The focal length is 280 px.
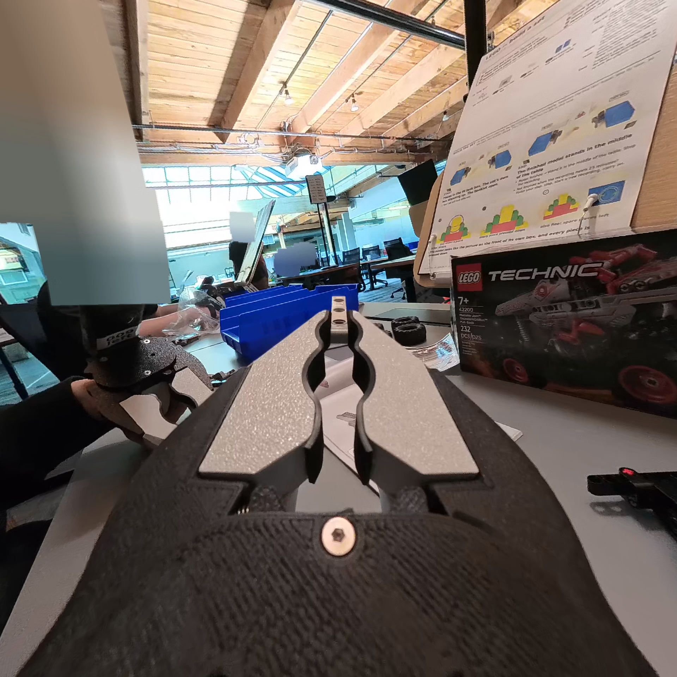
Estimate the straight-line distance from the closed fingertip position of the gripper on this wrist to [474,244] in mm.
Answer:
395

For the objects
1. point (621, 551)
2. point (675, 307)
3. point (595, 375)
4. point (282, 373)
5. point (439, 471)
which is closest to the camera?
point (439, 471)

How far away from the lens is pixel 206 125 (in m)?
4.674

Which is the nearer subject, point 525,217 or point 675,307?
point 675,307

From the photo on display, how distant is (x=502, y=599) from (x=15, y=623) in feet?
0.904

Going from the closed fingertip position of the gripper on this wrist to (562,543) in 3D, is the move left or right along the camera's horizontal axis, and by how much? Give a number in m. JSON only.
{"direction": "right", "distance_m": 0.041}

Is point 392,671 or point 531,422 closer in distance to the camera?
point 392,671

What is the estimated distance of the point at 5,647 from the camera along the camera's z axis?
6.05 inches

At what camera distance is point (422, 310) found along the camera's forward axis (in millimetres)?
734

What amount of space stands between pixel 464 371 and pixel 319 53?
197.09 inches

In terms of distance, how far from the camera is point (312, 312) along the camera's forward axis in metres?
0.606

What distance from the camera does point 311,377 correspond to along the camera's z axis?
0.101m

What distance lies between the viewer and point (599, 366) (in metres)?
0.243

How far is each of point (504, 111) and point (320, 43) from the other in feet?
14.812

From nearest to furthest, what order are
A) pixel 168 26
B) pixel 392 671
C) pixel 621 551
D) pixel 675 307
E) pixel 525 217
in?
pixel 392 671
pixel 621 551
pixel 675 307
pixel 525 217
pixel 168 26

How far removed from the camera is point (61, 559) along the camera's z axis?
20.2cm

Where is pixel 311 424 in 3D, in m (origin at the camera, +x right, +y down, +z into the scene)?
(-0.007, 0.023, 0.075)

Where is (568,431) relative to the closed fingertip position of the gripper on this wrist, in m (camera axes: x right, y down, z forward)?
(0.183, 0.088, 0.073)

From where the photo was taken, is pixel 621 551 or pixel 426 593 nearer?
pixel 426 593

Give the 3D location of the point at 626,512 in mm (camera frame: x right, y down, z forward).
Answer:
(160, 97, 158)

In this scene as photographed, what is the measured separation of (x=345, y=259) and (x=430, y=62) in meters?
3.084

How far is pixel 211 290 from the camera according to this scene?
1.574 metres

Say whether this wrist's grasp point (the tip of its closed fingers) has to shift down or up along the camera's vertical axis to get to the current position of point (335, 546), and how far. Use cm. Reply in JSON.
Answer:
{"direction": "down", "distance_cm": 5.4}

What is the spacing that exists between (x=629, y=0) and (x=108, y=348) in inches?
28.76

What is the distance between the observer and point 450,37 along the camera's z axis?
126.38 inches

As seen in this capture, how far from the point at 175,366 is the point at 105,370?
5.8cm

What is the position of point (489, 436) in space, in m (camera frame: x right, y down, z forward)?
(0.038, 0.025, 0.072)
